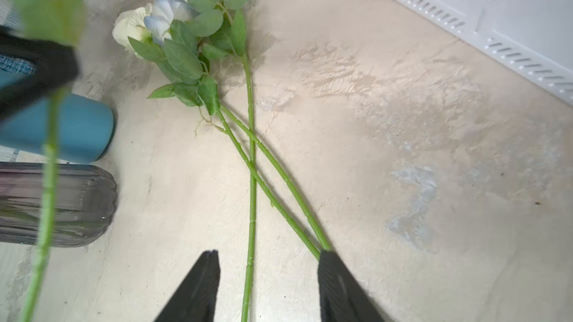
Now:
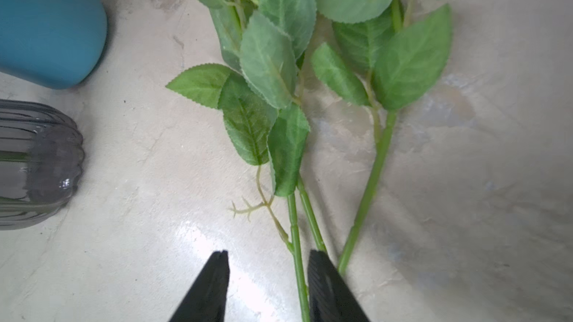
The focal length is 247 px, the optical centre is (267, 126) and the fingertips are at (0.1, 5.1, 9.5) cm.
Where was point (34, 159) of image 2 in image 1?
[85, 196]
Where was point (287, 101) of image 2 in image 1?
[199, 73]
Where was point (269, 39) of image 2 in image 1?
[175, 46]
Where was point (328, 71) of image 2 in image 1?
[211, 53]
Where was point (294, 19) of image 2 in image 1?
[187, 41]
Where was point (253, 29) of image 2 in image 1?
[168, 45]
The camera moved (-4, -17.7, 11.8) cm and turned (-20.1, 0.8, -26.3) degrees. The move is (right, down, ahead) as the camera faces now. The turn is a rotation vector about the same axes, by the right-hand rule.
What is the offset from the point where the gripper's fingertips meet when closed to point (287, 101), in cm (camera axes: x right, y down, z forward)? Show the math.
Match in image 1: (199, 73)
Lens distortion: small
With the camera's turn undone = (199, 73) rotated by (20.1, -0.8, 26.3) degrees = (241, -59)
Shift in y = -59 - 101 = -160 px
Pixels from centre = -59 - 126 = -185 px
Depth = (focal length * move down - pixels from centre * move ahead) / shift = (247 * (-17.7) - (-185) * 11.8) / (-160) = (-4371.9 - (-2183)) / (-160) = -2188.9 / (-160) = 13.7 cm
Right of the camera = (x - centre x) * depth / focal length = (287 - 267) * 13.7 / 247 = 1.1 cm
Down from the camera = (y - centre y) * depth / focal length = (101 - 126) * 13.7 / 247 = -1.4 cm
Offset = (right, down, depth) - fingertips = (1.1, -1.4, 13.7) - (0.1, 5.1, 9.5) = (1.0, -6.5, 4.2) cm
Between the fingers? no
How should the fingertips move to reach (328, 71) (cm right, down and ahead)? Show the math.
Match in image 1: (211, 53)
Lens distortion: small
With the camera's turn undone = (211, 53) rotated by (20.1, -0.8, 26.3) degrees = (264, -78)
Shift in y = -78 - 71 = -149 px
Pixels from centre = -78 - 126 = -204 px
Depth = (focal length * move down - pixels from centre * move ahead) / shift = (247 * (-17.7) - (-204) * 11.8) / (-149) = (-4371.9 - (-2407.2)) / (-149) = -1964.7 / (-149) = 13.2 cm
Right of the camera ~ 3.2 cm
Down from the camera ~ -2.8 cm
Offset = (right, down, depth) - fingertips = (3.2, -2.8, 13.2) - (0.1, 5.1, 9.5) = (3.1, -7.9, 3.7) cm
Between the fingers? no
